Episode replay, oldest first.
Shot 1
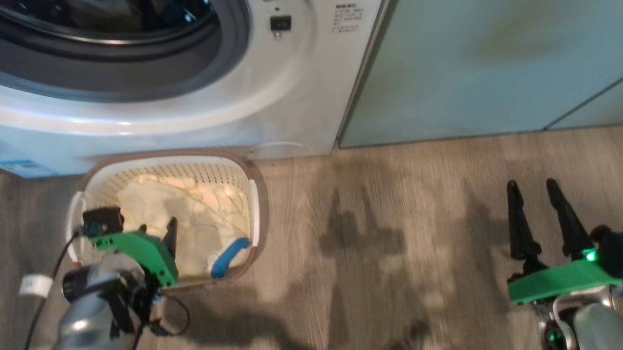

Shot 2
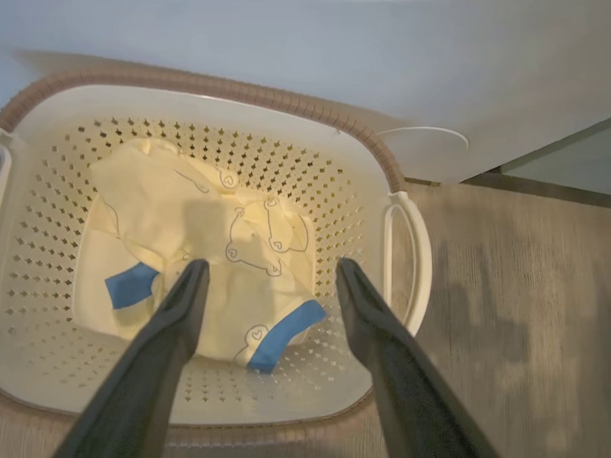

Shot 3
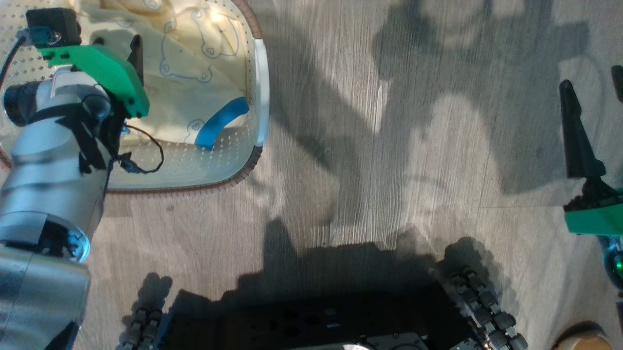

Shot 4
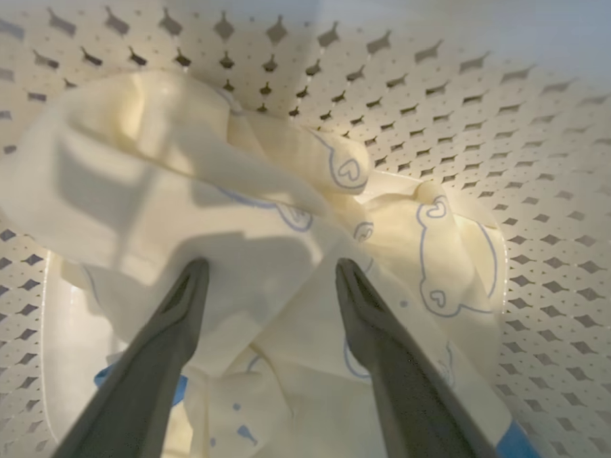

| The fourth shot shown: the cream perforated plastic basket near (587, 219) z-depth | 5 in |
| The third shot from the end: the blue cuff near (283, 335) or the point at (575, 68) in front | the point at (575, 68) |
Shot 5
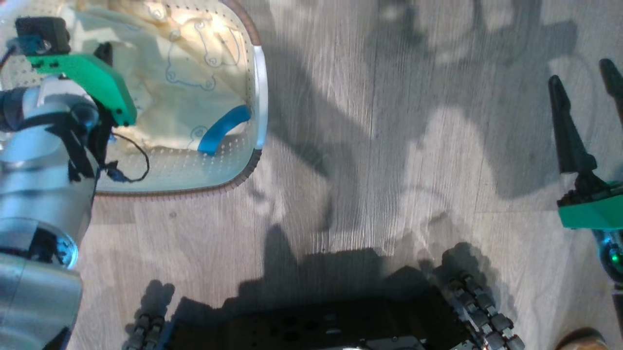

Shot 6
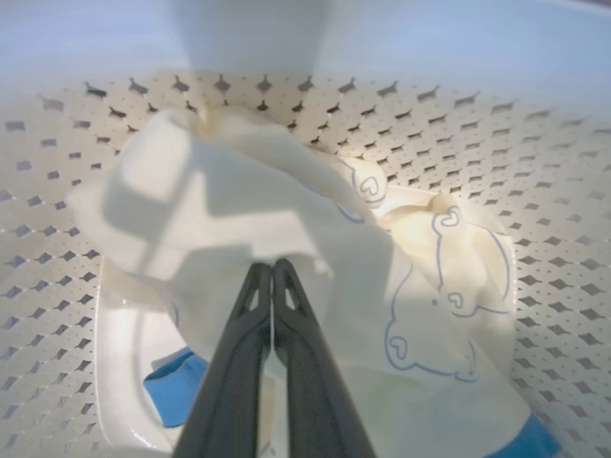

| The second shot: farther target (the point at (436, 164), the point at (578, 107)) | the point at (436, 164) |
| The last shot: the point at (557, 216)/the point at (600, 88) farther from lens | the point at (557, 216) |
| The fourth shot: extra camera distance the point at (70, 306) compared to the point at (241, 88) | 2 in |
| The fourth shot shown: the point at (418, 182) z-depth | 6 in |
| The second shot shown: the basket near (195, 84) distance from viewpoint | 9 in |
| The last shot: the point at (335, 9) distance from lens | 3 in |
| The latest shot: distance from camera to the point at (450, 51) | 3 in |
